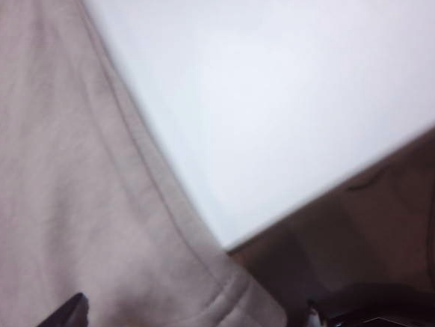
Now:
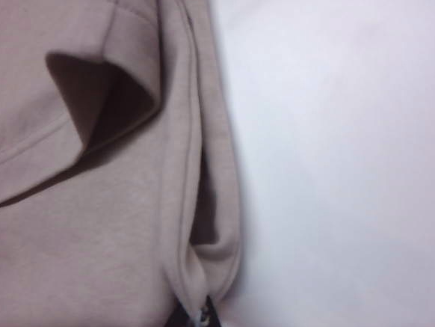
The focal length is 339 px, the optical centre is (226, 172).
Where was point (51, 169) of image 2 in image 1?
out of view
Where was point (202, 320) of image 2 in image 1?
on the gripper
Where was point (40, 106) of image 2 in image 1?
out of view
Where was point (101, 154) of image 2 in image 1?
out of view
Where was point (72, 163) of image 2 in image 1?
out of view
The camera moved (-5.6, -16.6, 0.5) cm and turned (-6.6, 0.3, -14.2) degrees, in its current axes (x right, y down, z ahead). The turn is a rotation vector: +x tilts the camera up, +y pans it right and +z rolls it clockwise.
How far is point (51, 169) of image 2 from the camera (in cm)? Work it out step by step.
In image 1: out of view, so can't triangulate
Depth by eye ≈ 16.7 cm
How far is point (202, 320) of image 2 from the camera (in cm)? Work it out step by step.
In image 1: it moves with the camera, so can't triangulate
Depth by eye ≈ 8.5 cm
